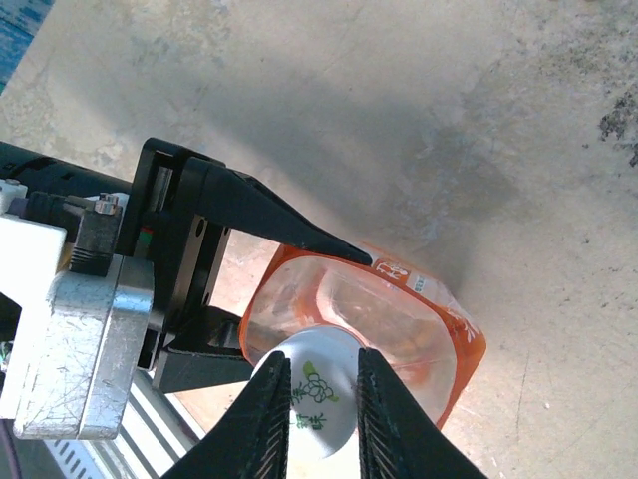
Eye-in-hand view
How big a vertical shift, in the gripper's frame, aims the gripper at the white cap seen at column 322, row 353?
0.3 cm up
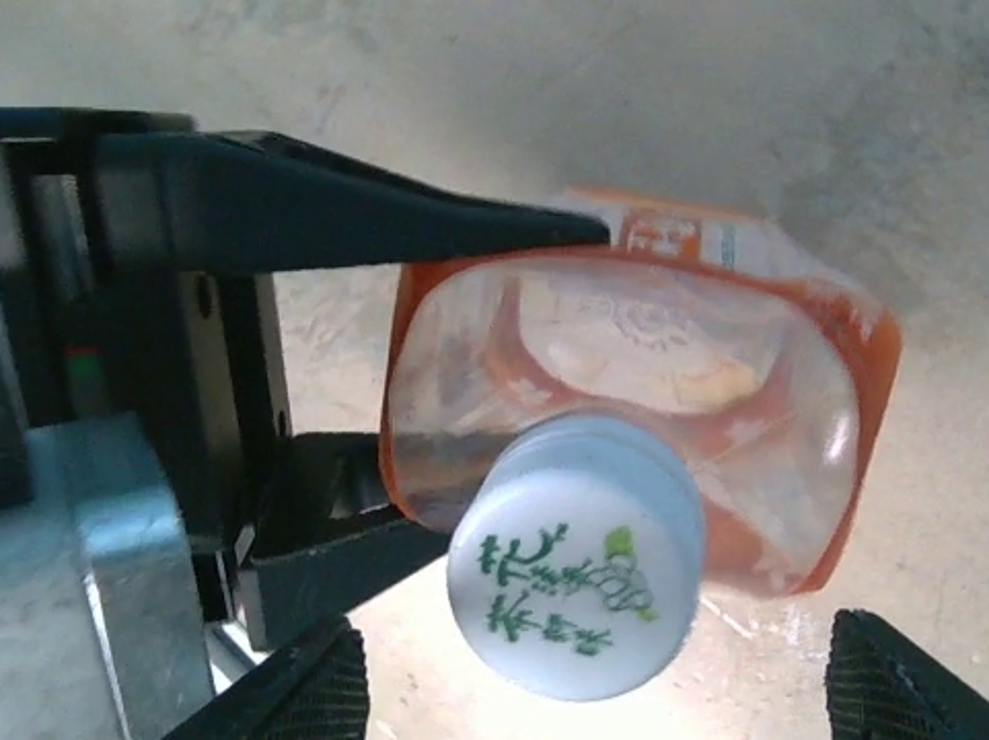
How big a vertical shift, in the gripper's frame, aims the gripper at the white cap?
1.6 cm up
